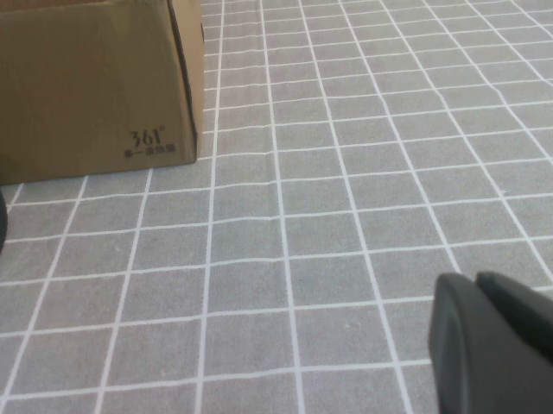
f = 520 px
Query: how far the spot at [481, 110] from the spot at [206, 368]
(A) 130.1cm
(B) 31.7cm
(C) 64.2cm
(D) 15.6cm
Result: B
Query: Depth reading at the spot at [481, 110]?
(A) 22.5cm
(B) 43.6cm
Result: B
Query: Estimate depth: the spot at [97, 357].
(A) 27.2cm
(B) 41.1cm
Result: A
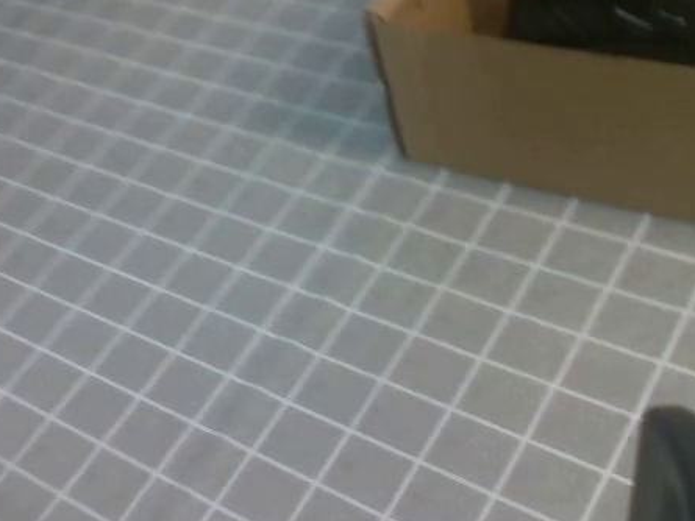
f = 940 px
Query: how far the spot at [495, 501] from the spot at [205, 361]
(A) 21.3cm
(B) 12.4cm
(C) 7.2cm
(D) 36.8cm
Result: A
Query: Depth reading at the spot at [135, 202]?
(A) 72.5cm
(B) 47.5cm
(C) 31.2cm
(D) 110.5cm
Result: A
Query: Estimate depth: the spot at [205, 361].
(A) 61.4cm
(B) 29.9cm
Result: A
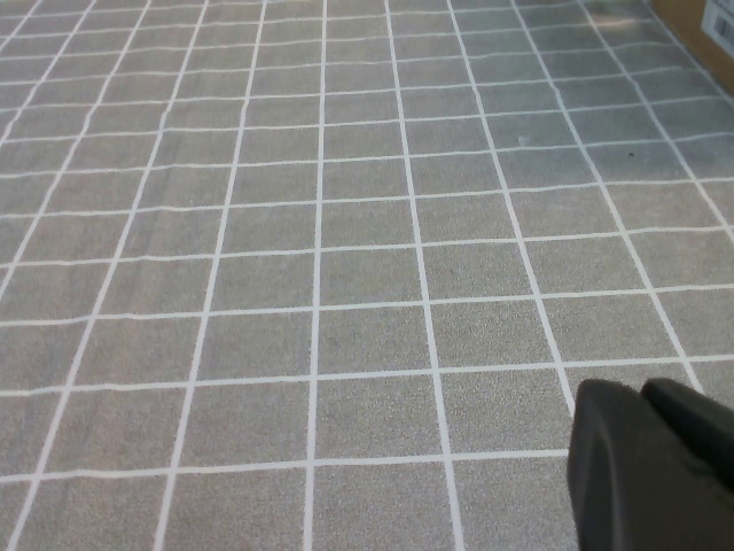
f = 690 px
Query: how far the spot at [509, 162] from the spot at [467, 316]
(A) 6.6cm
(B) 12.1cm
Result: B
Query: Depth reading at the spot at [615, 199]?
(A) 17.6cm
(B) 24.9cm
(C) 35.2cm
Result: C
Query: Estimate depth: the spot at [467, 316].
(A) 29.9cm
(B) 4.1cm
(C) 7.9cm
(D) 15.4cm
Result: A
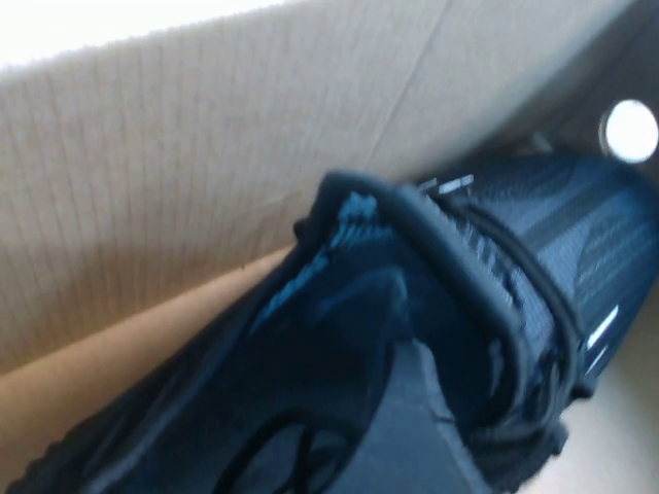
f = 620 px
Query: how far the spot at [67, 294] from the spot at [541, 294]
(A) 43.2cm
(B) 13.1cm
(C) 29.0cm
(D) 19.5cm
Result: B
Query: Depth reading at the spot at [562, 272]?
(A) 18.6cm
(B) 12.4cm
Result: A
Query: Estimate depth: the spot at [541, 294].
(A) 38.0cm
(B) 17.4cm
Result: B
